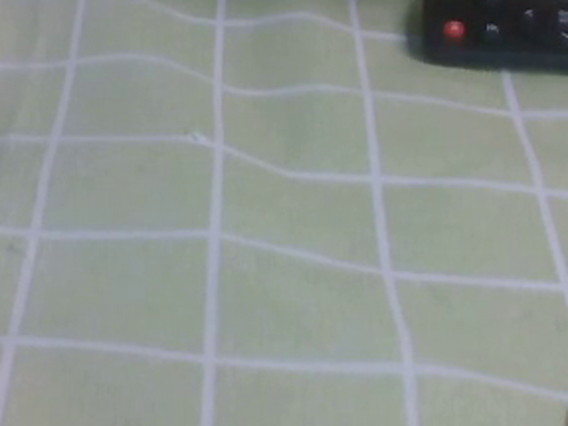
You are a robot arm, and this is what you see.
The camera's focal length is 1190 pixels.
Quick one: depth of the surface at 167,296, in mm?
Around 311mm.
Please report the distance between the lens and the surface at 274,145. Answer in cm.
About 36.5cm.
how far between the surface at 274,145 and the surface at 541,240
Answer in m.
approx 0.083m
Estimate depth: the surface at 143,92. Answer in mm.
The surface at 143,92 sits about 378mm away.
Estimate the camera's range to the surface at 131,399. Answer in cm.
Around 28.2cm.
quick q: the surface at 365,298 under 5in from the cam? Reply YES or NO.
NO
